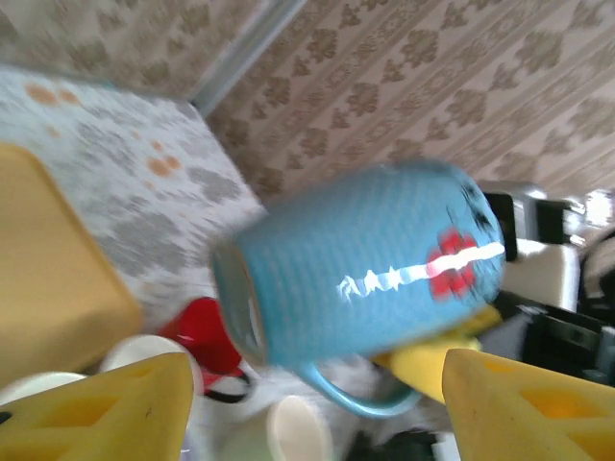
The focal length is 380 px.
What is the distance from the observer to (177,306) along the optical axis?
0.488 m

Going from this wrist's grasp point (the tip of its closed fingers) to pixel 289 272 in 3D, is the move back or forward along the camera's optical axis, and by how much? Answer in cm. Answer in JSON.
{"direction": "forward", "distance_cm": 2.9}

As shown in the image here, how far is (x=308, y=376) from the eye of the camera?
0.137 metres

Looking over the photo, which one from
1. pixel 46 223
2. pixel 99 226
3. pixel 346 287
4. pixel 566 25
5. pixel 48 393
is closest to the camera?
pixel 48 393

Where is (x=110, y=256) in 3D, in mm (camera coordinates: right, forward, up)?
(-245, 456, -32)

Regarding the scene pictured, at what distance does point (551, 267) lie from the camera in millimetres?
205

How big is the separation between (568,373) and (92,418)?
0.200 metres

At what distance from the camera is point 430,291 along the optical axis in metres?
0.139

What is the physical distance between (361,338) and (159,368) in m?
0.073

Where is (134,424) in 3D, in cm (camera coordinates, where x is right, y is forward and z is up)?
(-3.1, 6.6, -3.4)

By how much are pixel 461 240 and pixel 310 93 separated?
27.63 inches

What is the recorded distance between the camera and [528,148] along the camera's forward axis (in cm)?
63.5

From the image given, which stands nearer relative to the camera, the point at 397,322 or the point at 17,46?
the point at 397,322

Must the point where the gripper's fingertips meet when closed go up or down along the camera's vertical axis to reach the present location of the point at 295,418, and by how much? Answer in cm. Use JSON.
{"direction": "down", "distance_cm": 17.1}

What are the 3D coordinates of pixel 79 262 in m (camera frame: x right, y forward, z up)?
(-0.260, 0.417, -0.036)

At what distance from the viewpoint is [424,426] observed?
77.5 centimetres

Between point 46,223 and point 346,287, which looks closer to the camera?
point 346,287

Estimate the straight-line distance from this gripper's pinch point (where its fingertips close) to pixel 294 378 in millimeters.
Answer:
517

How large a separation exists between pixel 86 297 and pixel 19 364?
9.1 cm

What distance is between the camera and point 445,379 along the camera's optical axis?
92 mm

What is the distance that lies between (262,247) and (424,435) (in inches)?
17.89

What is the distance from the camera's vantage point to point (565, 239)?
201 millimetres

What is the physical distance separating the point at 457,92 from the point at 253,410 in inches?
24.20

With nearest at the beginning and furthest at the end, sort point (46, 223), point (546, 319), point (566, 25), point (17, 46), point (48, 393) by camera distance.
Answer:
1. point (48, 393)
2. point (546, 319)
3. point (46, 223)
4. point (17, 46)
5. point (566, 25)

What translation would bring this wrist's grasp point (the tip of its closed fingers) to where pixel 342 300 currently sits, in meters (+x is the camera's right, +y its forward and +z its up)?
(0.009, 0.033, 0.011)

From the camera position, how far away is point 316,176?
803 mm

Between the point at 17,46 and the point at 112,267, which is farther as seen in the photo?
the point at 17,46
